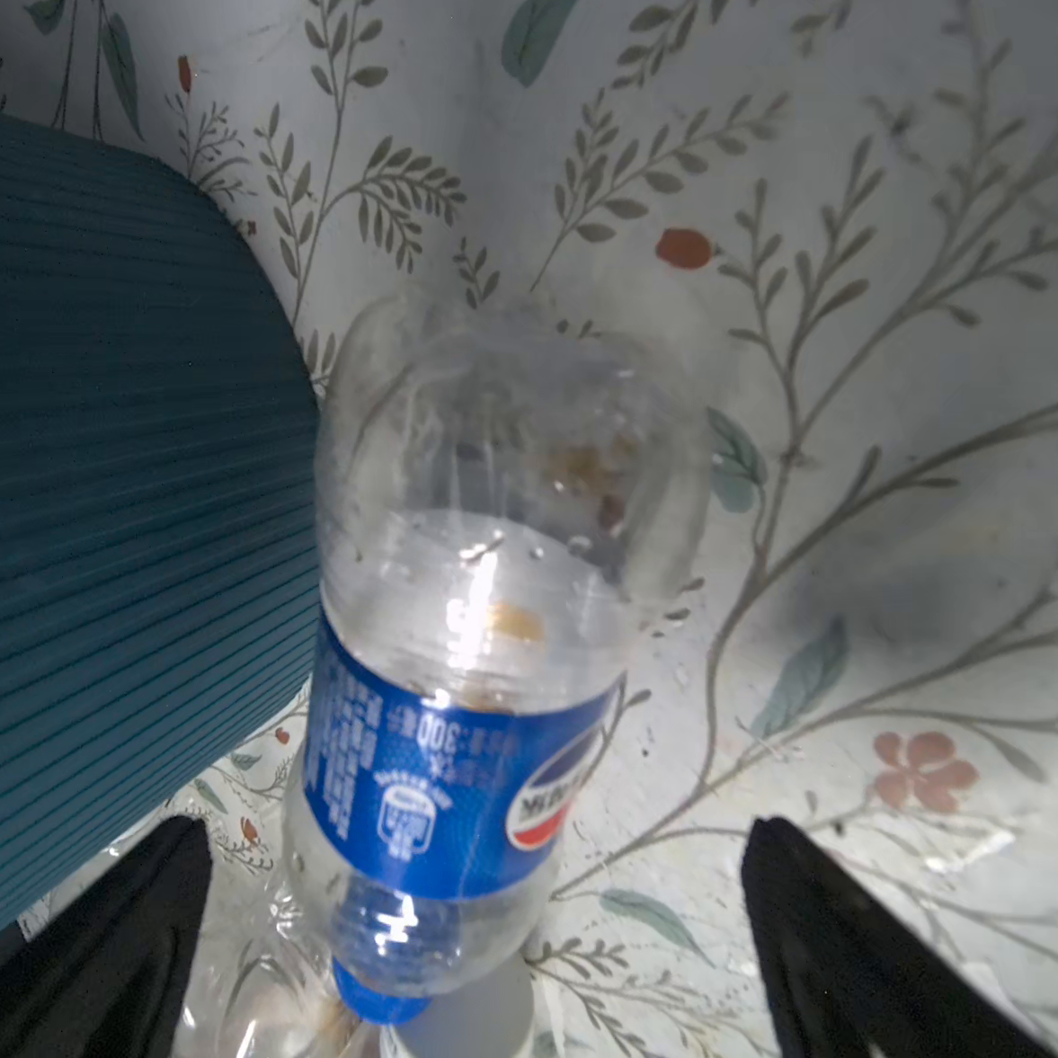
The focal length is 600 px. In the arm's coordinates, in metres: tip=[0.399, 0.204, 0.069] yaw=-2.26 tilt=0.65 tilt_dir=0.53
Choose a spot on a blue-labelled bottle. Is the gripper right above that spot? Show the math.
Blue-labelled bottle: pixel (460, 746)
Spot straight below the gripper: (483, 837)
Error right in the picture ≈ -0.002 m
Error up in the picture ≈ 0.018 m
Picture right, in the arm's axes = (cos(yaw), sin(yaw)) = (cos(-2.26), sin(-2.26)) = (-0.636, -0.772)
Picture up, in the arm's axes = (-sin(yaw), cos(yaw)) = (0.772, -0.636)
Move = error right · picture right + error up · picture up = -0.002 · (-0.636, -0.772) + 0.018 · (0.772, -0.636) = (0.015, -0.010) m
New position = tip + move = (0.399, 0.204) + (0.015, -0.010) = (0.414, 0.194) m
Distance to move = √(0.015² + (-0.010)²) = 0.018 m
Lined up (within 0.02 m)? 0.018 < 0.02, so yes
